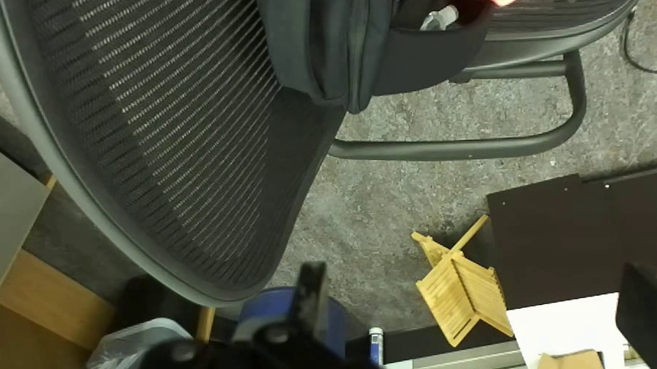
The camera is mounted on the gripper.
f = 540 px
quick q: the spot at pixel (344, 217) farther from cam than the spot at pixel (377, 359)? No
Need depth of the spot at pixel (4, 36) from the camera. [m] Looks like 0.30m.
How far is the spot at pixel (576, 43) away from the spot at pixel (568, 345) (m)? Close to 1.16m.
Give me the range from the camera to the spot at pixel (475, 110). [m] About 1.59m.
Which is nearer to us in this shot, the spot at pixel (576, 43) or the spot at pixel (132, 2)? The spot at pixel (132, 2) is nearer.
